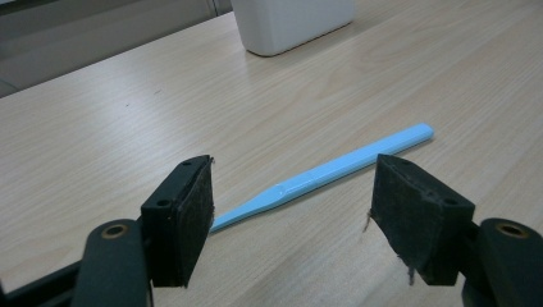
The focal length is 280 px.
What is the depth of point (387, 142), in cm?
17.1
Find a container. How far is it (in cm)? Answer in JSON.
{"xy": [279, 23], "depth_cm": 29.0}
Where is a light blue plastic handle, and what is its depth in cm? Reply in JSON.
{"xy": [346, 164], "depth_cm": 16.4}
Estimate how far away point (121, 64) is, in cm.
39.0
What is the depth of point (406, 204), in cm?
8.0
